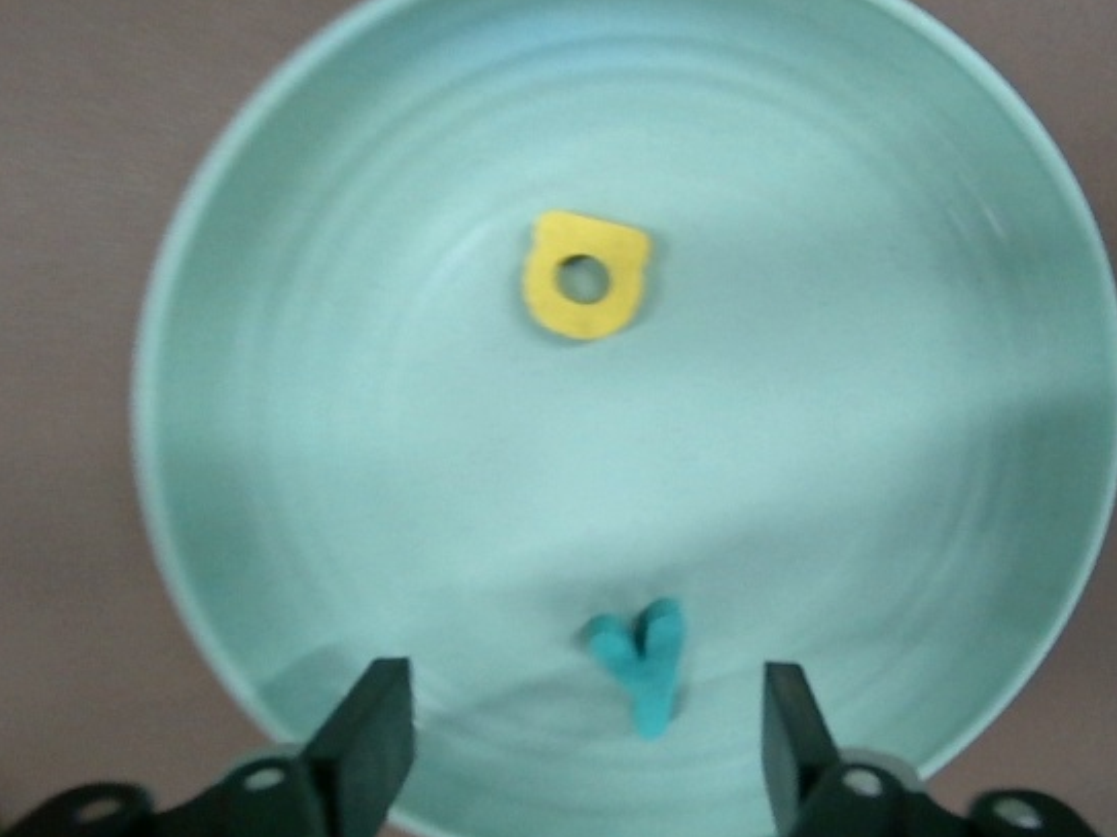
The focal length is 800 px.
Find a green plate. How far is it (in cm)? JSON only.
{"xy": [908, 280], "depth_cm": 17.4}
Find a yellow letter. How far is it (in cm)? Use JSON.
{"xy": [583, 280], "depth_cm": 17.2}
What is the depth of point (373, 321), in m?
0.17
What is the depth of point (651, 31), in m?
0.15
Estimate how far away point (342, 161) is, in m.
0.15
